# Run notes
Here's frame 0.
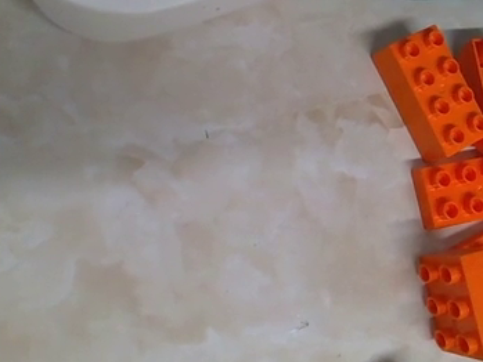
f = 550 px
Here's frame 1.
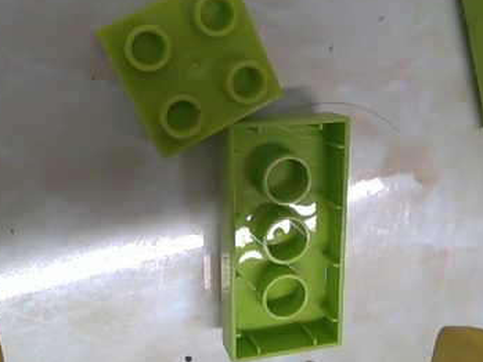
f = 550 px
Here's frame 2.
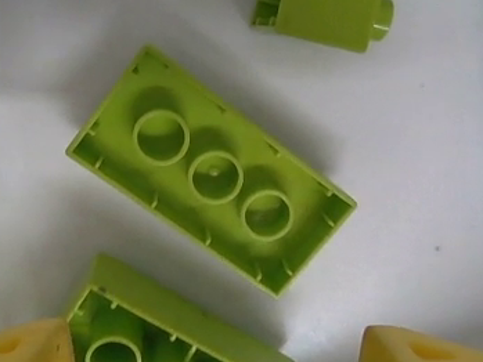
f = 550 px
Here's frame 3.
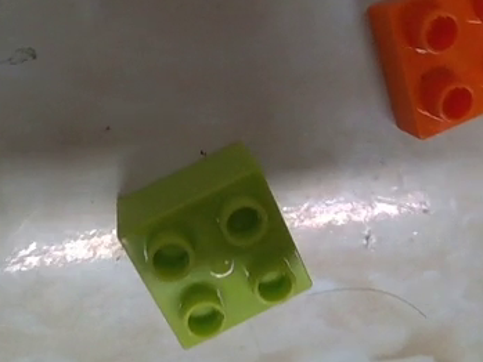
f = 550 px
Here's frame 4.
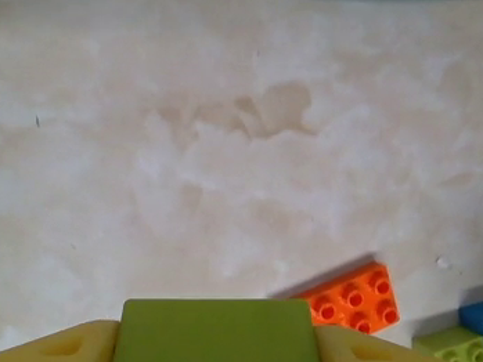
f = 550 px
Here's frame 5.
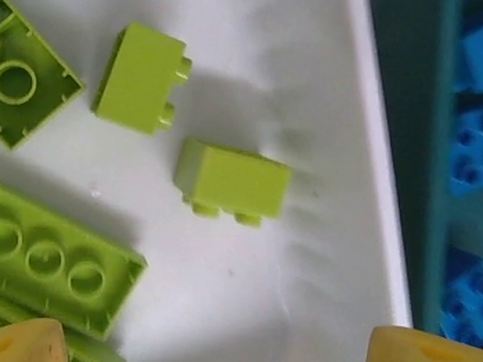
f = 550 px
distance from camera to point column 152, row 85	16.8 centimeters.
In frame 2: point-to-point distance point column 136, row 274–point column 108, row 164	3.2 centimeters.
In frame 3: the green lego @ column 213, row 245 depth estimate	11.1 centimeters.
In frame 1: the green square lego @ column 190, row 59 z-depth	11.5 centimeters.
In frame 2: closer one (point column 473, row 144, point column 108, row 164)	Point column 108, row 164.
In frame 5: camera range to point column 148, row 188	20.4 centimeters.
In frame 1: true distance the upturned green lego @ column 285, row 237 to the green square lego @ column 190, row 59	5.4 centimeters.
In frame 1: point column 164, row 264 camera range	14.7 centimeters.
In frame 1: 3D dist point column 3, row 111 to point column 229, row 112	5.4 centimeters.
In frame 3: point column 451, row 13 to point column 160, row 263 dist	8.0 centimeters.
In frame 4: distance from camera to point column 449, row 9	29.2 centimeters.
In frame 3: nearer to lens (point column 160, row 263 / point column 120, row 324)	Point column 160, row 263.
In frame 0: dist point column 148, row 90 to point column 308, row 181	8.9 centimeters.
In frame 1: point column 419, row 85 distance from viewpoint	15.6 centimeters.
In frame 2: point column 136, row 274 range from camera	14.2 centimeters.
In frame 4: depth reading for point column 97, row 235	24.0 centimeters.
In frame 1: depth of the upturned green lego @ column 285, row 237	14.3 centimeters.
